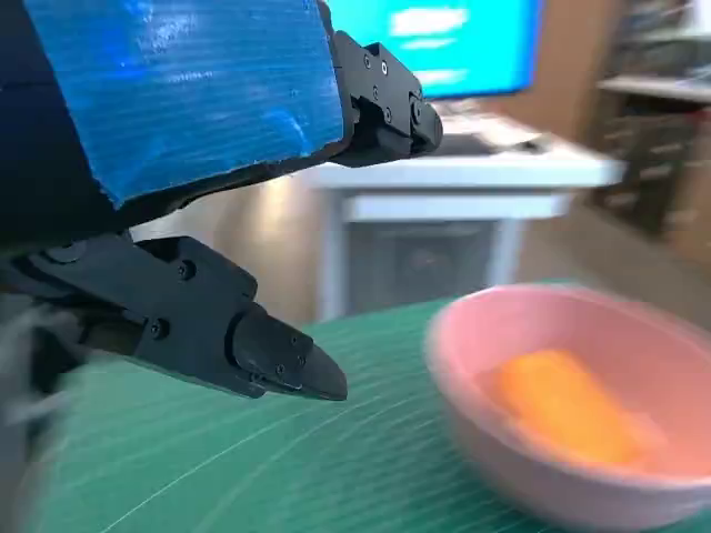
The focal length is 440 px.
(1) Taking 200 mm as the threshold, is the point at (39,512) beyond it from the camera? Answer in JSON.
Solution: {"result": true}
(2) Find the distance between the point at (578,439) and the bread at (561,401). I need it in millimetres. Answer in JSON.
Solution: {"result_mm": 32}
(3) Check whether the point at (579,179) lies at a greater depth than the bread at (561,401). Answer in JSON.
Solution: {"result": true}
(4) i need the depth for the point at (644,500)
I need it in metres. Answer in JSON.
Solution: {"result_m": 0.216}
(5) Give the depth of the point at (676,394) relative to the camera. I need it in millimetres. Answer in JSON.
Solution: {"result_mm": 313}
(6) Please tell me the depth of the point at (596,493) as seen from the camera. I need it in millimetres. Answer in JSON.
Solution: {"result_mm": 224}
